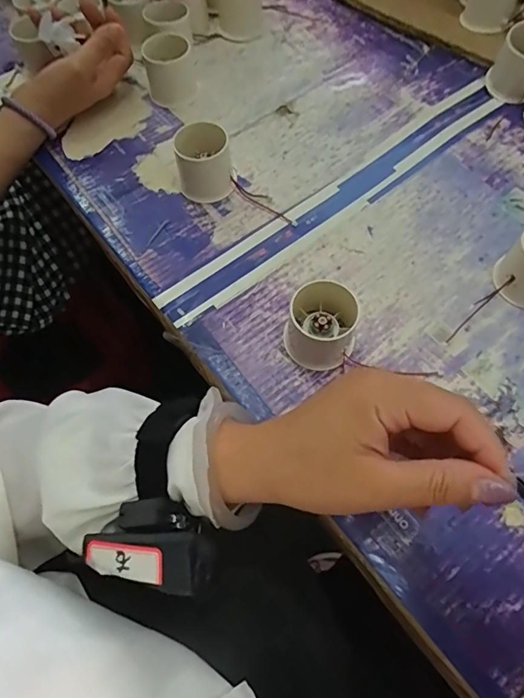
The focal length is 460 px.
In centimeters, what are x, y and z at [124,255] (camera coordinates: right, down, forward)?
(-12.6, -8.6, 42.4)

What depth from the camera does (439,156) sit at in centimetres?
45.4

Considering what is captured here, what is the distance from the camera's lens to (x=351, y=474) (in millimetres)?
215

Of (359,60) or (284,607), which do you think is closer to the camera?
(284,607)

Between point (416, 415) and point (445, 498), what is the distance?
1.50 inches

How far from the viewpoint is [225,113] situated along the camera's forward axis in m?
0.51

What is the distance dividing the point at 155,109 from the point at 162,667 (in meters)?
0.51

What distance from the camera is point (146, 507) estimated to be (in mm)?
246

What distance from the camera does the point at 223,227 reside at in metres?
0.44

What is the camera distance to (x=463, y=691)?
10.95 inches

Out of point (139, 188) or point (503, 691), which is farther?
point (139, 188)

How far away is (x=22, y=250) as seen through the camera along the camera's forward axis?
1.988ft

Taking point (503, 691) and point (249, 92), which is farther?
point (249, 92)

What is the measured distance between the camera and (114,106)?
51.0 centimetres

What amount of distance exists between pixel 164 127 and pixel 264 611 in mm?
472

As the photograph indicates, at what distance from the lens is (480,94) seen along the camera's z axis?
49.2 cm

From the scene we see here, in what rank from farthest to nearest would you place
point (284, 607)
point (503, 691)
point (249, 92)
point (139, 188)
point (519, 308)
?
point (249, 92) → point (139, 188) → point (519, 308) → point (284, 607) → point (503, 691)

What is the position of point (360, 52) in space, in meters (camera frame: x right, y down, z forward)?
(0.116, -0.349, 0.545)

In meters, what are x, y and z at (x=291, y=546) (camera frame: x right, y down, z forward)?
(0.022, 0.143, 0.335)

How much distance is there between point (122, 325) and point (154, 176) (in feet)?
1.16

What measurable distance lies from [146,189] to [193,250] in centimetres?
9.1

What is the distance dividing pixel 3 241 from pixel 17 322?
107 millimetres

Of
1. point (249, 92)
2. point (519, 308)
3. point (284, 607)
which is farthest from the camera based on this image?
point (249, 92)
